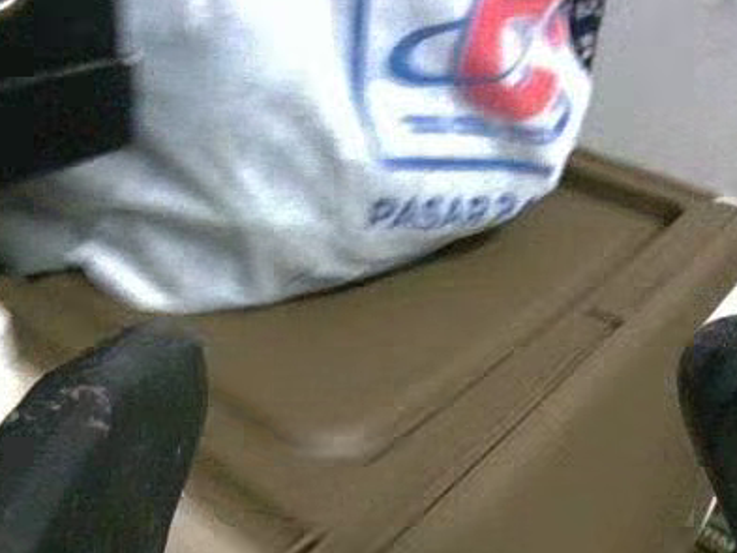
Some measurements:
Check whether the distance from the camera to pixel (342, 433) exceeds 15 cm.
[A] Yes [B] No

A

